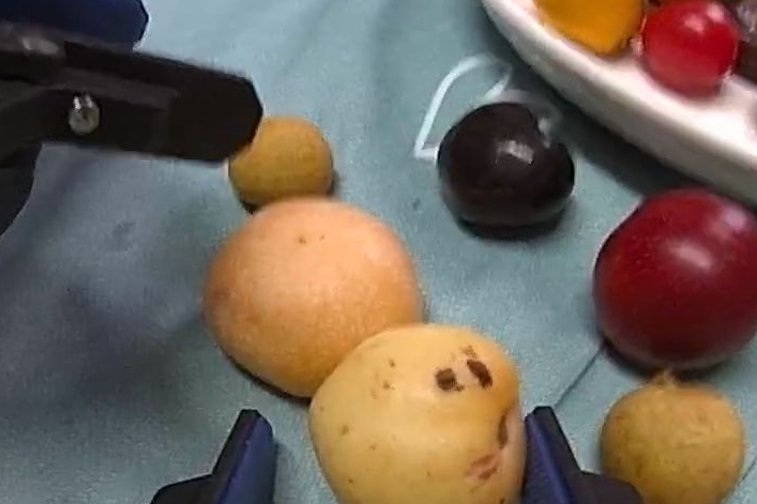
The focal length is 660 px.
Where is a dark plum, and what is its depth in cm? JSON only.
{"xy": [504, 171], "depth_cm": 15.5}
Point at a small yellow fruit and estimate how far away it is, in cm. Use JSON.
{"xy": [671, 437], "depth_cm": 11.0}
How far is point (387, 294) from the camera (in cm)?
12.9
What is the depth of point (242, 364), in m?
0.131
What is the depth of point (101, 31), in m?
0.165
